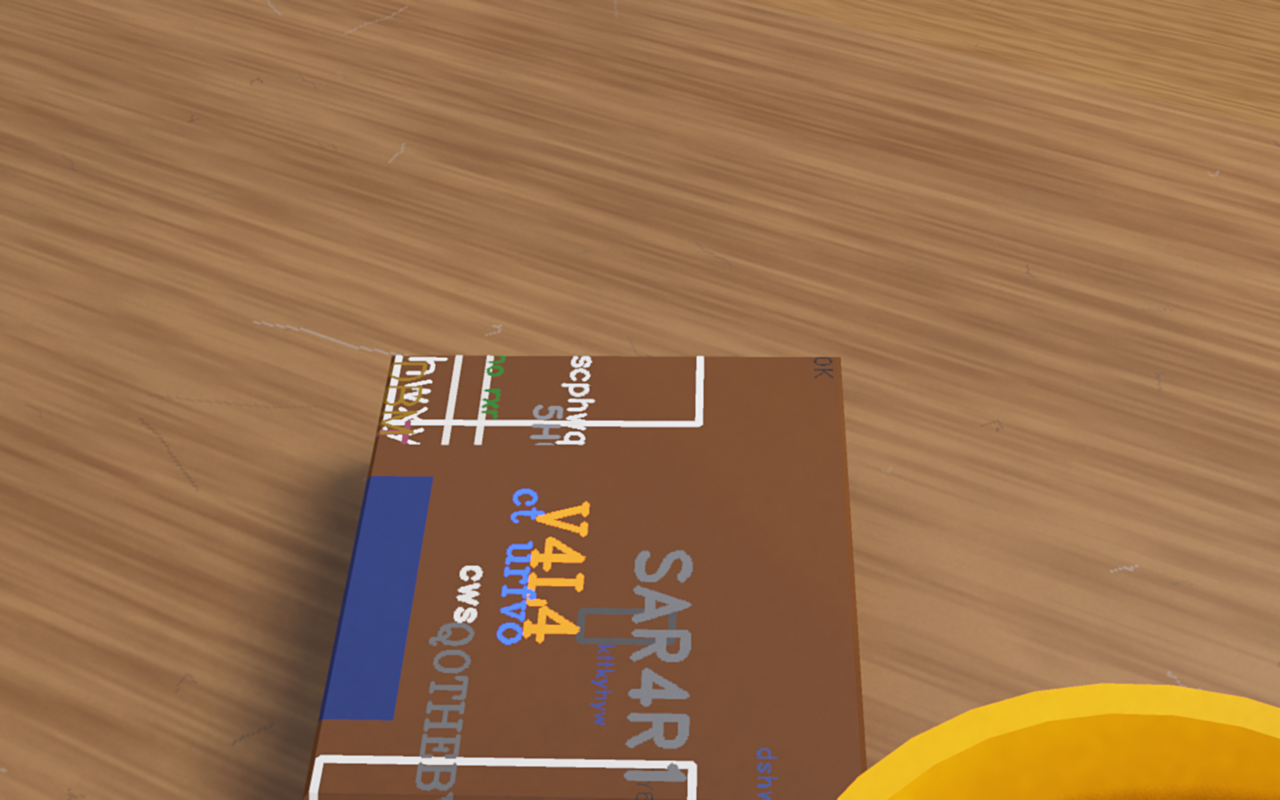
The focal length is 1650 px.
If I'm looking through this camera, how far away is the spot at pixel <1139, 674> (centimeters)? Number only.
25.3
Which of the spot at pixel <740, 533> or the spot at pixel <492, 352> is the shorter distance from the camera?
spot at pixel <740, 533>
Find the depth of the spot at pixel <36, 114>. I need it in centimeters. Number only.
36.2
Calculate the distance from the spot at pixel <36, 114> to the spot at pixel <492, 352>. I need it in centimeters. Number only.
13.0
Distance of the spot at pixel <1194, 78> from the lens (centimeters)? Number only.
142.3
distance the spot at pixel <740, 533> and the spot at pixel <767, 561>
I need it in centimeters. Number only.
0.6
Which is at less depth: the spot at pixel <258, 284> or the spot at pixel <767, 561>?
spot at pixel <767, 561>
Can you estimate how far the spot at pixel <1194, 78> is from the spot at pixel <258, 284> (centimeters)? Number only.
125.8
